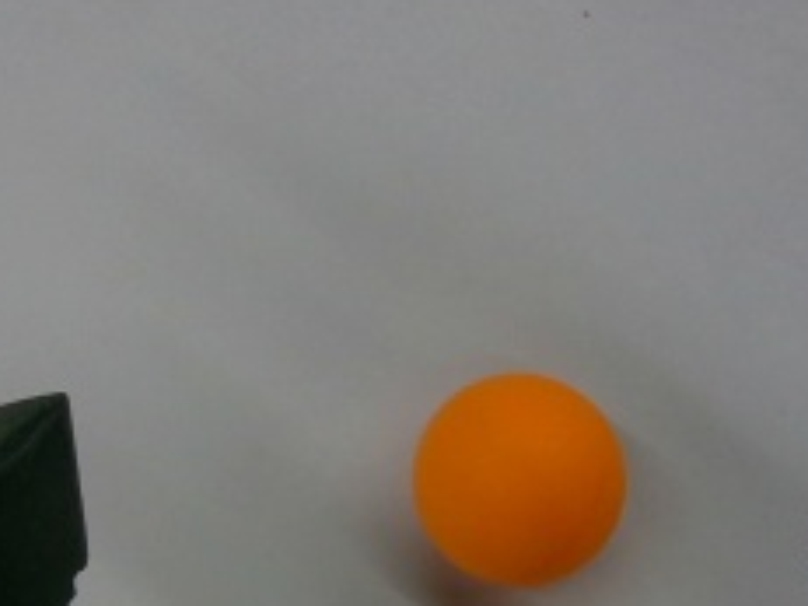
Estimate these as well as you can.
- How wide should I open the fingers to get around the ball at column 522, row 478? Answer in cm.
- Just about 4.0 cm.
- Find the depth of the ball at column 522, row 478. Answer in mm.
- Its depth is about 128 mm.
